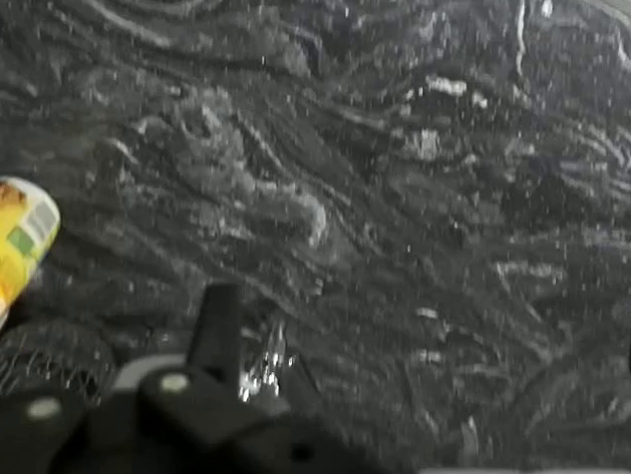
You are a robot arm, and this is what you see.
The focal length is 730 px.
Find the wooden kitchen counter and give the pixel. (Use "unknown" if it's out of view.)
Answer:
unknown
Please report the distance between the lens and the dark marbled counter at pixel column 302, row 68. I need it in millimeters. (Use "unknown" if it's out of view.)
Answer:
411mm or so.
